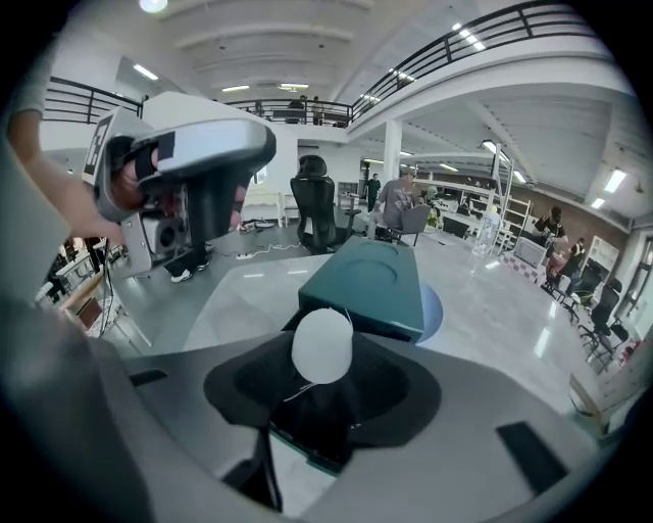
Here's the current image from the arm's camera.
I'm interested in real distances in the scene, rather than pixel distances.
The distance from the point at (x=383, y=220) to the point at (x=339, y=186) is 4.45 m.
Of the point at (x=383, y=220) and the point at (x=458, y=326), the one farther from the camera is the point at (x=383, y=220).
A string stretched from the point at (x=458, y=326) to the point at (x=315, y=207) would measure 1.27 m.
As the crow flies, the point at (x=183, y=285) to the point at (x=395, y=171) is 3.79 m.
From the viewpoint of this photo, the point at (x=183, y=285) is 1.38 m away.
